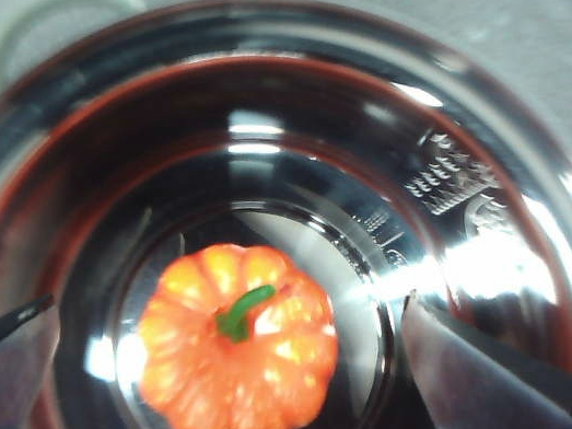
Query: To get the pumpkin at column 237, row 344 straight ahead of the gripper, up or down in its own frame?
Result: Move the gripper down.
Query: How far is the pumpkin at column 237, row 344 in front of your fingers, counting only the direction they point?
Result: 2.4 centimeters along the approach axis.
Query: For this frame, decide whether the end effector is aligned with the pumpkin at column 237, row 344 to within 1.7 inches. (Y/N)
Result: Y
